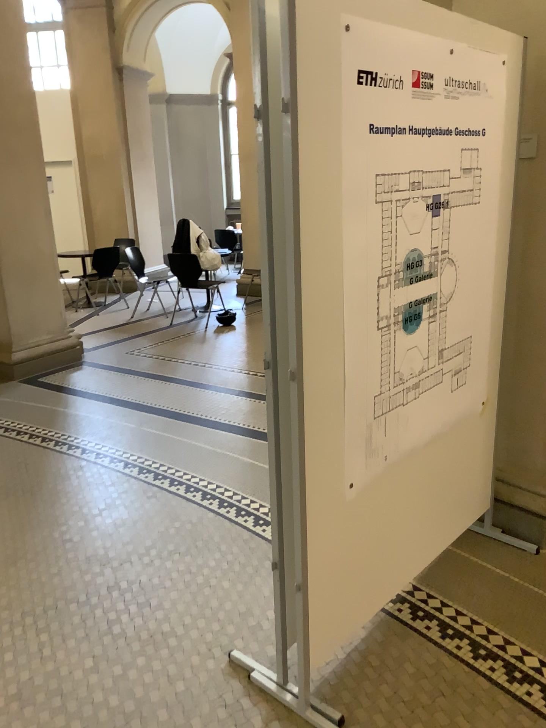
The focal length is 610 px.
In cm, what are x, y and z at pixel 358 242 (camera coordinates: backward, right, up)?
(-156, 22, 31)

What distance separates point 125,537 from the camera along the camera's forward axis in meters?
2.70

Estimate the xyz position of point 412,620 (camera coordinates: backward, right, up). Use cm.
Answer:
(-213, 48, -90)

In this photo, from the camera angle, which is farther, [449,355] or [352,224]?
[449,355]

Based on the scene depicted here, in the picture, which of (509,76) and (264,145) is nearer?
(264,145)

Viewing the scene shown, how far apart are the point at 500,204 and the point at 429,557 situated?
4.32 ft

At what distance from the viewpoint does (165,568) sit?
2.47 meters

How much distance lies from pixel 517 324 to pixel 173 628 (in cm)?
175

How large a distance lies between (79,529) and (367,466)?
5.25 ft

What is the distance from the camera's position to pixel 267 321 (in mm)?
1572

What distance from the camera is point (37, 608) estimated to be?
7.47ft

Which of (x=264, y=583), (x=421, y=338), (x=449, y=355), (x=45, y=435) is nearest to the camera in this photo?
(x=421, y=338)

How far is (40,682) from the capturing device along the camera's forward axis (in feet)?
6.33

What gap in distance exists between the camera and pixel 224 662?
77.6 inches

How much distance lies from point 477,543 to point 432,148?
1.66 meters

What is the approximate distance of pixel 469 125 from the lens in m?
1.91

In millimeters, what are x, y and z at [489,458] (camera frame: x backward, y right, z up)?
(-2543, 901, -402)

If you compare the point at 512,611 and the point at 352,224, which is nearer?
the point at 352,224

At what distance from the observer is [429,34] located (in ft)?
5.41

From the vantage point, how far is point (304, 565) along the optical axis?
163 centimetres

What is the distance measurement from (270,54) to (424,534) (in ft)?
5.39

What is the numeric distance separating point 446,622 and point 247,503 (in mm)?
1139

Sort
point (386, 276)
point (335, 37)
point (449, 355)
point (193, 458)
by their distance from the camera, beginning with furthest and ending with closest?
point (193, 458)
point (449, 355)
point (386, 276)
point (335, 37)
